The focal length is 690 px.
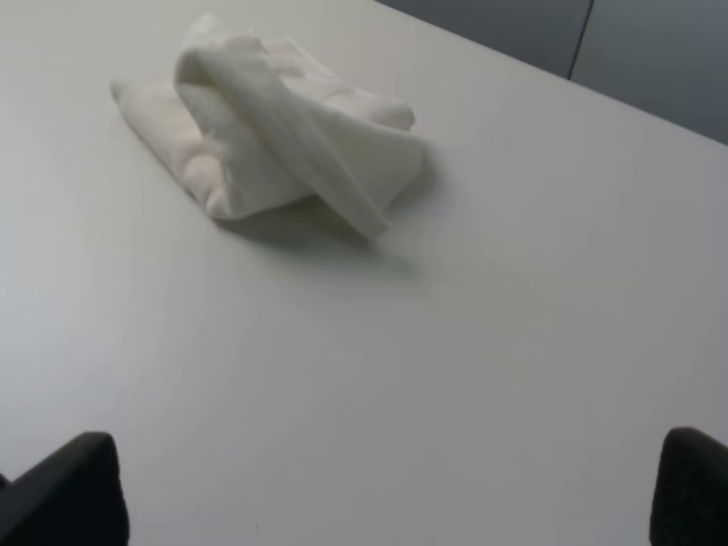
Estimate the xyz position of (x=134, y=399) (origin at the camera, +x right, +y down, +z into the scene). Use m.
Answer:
(-0.134, 0.072, 0.405)

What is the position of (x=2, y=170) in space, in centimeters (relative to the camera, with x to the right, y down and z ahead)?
(-26.8, -7.8, 51.7)

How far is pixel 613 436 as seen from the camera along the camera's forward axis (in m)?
0.399

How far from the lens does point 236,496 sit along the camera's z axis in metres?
0.372

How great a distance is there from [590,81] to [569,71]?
0.025 m

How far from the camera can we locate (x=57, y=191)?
50.8 cm

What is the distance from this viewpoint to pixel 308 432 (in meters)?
0.395

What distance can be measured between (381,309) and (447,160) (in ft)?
0.504

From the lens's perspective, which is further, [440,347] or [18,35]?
[18,35]

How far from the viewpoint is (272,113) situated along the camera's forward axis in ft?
1.467

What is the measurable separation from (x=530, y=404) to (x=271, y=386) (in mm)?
154

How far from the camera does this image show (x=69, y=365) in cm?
41.8

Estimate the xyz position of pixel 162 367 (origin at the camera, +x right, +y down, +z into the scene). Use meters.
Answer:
(-0.123, 0.056, 0.418)

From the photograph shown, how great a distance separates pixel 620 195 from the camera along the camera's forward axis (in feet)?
1.719

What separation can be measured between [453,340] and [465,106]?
236 mm

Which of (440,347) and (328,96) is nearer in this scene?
(440,347)

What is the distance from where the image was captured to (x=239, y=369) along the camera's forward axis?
41.9cm

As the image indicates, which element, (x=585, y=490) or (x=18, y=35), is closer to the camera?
(x=585, y=490)

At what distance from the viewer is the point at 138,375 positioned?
1.361ft

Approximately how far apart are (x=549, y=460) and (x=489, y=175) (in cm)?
22.9

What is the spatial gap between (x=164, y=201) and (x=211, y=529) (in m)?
0.241
